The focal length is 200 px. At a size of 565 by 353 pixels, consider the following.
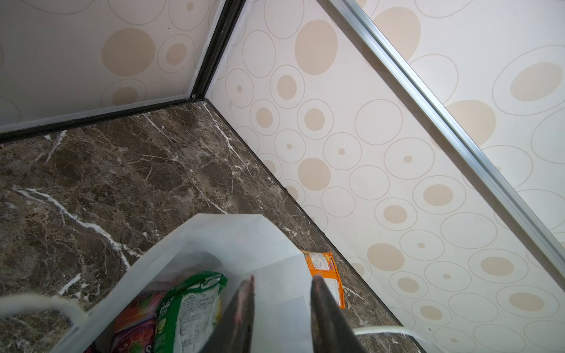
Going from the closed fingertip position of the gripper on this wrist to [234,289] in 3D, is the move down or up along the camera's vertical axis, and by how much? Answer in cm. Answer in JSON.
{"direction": "down", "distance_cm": 6.8}

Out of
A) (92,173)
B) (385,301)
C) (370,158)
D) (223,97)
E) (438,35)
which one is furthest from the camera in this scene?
(385,301)

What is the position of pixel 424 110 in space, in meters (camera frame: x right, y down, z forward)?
(0.289, -0.121, 0.400)

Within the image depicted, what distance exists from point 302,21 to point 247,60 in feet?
0.57

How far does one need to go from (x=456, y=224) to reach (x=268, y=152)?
53.9cm

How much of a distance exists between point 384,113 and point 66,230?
2.044ft

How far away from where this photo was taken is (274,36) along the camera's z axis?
496 millimetres

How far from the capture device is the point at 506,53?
0.35m

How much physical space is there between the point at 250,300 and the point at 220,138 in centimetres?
54.0

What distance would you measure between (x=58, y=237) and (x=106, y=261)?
0.07 meters

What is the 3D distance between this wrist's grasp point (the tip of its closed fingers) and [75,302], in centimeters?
34.1

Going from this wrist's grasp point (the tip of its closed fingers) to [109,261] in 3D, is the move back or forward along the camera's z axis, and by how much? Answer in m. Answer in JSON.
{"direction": "forward", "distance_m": 0.209}

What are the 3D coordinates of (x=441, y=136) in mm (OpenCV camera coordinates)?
(350, -79, 434)

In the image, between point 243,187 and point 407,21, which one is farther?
point 243,187

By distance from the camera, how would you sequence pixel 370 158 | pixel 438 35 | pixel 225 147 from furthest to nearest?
pixel 225 147, pixel 370 158, pixel 438 35

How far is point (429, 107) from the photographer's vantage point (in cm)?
40.1

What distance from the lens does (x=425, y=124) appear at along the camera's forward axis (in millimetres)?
438

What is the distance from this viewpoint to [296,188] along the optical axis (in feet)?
2.17

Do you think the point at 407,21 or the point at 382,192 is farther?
the point at 382,192

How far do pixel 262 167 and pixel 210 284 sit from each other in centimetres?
42.3

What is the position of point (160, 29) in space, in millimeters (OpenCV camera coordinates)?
(-257, -288, 417)

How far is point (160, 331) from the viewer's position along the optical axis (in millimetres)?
228

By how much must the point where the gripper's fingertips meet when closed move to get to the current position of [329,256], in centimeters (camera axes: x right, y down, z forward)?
(13.8, 17.1, 48.0)

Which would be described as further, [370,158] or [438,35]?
[370,158]

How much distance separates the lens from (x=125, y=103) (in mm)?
491

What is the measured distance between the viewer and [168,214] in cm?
38.9

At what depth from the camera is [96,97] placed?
1.398 feet
